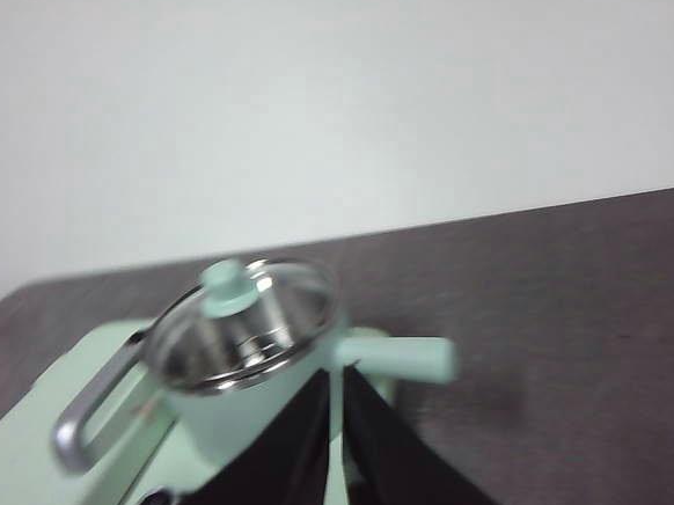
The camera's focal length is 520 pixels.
Query: How far is it from the surface at (x=200, y=315) over to the surface at (x=386, y=127) in inches? A rough figure will do.
Result: The distance of the surface at (x=200, y=315) from the surface at (x=386, y=127) is about 16 inches.
Query: does the surface at (x=361, y=269) exceed 10 inches in distance from the camera
Result: yes
Query: How far off is the surface at (x=183, y=269) from whoever took this picture in inches? A rough figure will do.
Result: In this image, the depth of the surface at (x=183, y=269) is roughly 36 inches.
Query: Pick the farther one: the surface at (x=630, y=351) or the surface at (x=669, y=136).
Result: From the camera's viewpoint, the farther of the surface at (x=630, y=351) and the surface at (x=669, y=136) is the surface at (x=669, y=136).
Query: The surface at (x=83, y=372) is how far from the camera in inches? A rough figure will do.
Result: From the viewpoint of this photo, the surface at (x=83, y=372) is 20 inches away.
Query: Depth check: which is nearer the camera, the surface at (x=386, y=127) or the surface at (x=200, y=315)?
Result: Comparing the surface at (x=386, y=127) with the surface at (x=200, y=315), the nearer to the camera is the surface at (x=200, y=315).
Query: what's the real distance the surface at (x=83, y=372) to the surface at (x=630, y=351)
Report lengths in inches. A rough figure will do.
Result: Between the surface at (x=83, y=372) and the surface at (x=630, y=351), the distance is 20 inches.
